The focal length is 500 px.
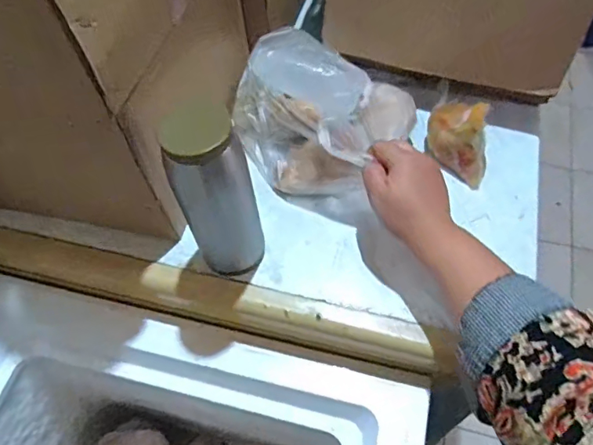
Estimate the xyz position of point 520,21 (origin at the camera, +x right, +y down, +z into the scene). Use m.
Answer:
(0.246, -0.220, 0.550)

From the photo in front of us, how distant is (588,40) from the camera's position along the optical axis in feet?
6.673

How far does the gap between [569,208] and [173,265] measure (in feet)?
4.584

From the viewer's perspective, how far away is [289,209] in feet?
1.983

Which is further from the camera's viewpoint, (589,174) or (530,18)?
(589,174)

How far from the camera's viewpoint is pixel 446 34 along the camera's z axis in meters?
0.594

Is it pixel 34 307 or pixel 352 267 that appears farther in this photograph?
pixel 34 307

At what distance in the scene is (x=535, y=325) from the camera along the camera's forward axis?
38.2cm

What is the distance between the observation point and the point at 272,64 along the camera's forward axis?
22.76 inches

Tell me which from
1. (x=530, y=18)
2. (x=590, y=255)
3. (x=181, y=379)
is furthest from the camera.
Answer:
(x=590, y=255)

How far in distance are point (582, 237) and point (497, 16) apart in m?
1.169

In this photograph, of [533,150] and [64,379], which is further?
[64,379]

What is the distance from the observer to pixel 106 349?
0.662 metres

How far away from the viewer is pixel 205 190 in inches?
17.24

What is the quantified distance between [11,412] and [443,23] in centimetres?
71.0

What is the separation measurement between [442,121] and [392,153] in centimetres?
14.3

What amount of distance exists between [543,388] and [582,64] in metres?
2.089

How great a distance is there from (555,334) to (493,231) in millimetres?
221

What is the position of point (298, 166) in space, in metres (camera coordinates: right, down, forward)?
(0.002, -0.067, 0.602)

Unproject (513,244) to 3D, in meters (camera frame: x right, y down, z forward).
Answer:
(0.247, 0.025, 0.569)

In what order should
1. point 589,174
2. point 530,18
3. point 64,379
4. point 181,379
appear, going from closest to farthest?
point 530,18, point 181,379, point 64,379, point 589,174

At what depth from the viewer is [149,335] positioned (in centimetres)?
59.9

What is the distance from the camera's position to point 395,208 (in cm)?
48.3
